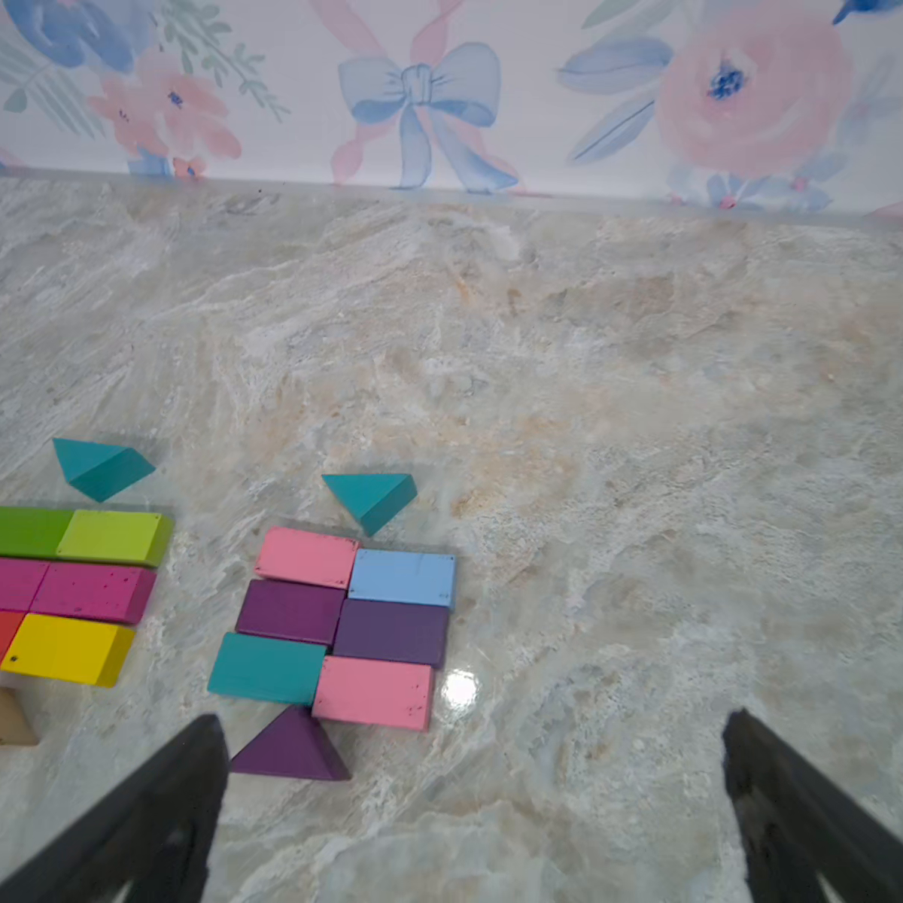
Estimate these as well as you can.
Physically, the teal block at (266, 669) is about 6.0 cm in length.
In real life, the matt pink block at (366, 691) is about 6.3 cm long.
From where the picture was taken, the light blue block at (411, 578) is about 30.1 cm away.
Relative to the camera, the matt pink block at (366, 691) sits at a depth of 27.4 cm.
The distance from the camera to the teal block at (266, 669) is 28.1 cm.
